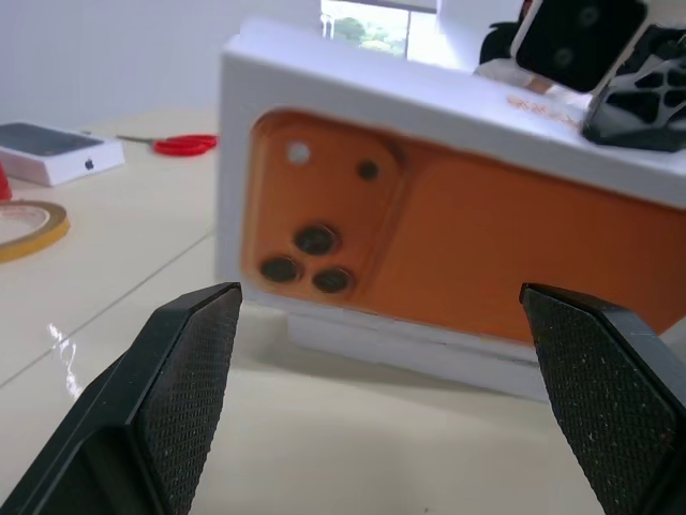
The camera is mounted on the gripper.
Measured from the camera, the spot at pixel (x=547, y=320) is 9 centimetres away.
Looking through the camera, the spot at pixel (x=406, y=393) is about 21 centimetres away.
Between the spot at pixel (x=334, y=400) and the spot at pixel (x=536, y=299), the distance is 13 centimetres.
